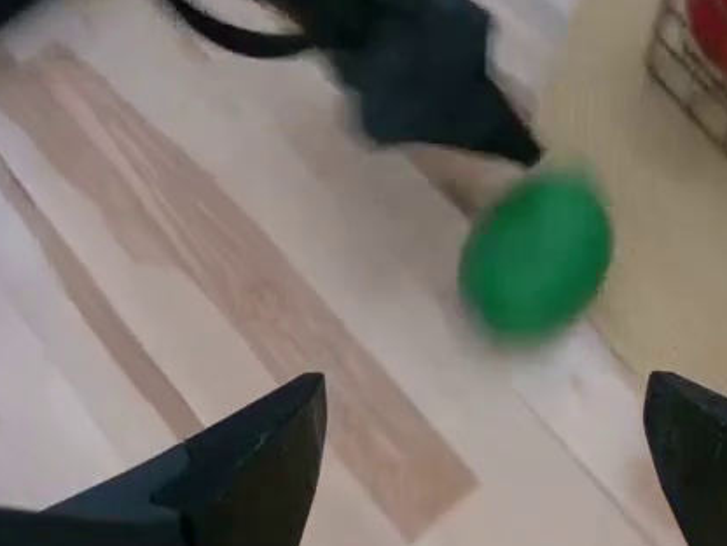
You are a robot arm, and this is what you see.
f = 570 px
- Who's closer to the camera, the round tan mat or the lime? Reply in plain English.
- Comparing the round tan mat with the lime, the nearer to the camera is the lime.
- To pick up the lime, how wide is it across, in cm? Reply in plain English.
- The width of the lime is 7.6 cm.
